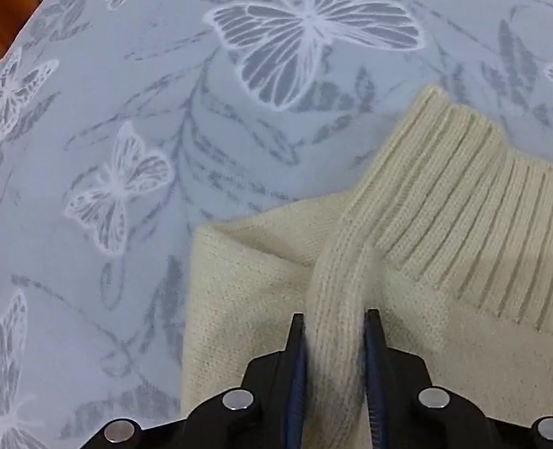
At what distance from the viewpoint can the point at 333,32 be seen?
20.3cm

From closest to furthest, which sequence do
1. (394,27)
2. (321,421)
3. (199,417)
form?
(199,417) → (321,421) → (394,27)

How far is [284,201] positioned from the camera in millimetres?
171

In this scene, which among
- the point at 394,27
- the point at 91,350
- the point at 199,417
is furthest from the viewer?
the point at 394,27

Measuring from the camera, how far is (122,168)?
0.661ft

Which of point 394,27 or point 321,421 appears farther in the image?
point 394,27

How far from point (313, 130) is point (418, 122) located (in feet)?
0.175

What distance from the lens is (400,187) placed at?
137 mm

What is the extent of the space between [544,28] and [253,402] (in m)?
0.249

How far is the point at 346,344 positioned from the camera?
111mm

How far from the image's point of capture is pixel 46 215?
0.674 feet

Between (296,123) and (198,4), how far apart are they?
13.8 cm

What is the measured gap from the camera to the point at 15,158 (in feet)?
0.769

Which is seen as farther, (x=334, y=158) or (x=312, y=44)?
(x=312, y=44)

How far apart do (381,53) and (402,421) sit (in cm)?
18.1

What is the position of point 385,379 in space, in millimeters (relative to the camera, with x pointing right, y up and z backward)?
(24, -36, -83)

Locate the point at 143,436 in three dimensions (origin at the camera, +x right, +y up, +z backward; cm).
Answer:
(-2.8, -4.3, -6.9)

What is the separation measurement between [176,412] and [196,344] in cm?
4.1

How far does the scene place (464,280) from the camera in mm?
129

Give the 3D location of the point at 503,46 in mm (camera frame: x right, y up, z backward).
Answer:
(123, 101, -177)

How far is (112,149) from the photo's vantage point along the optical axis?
20.8 cm

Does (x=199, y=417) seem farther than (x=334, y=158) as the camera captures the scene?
No
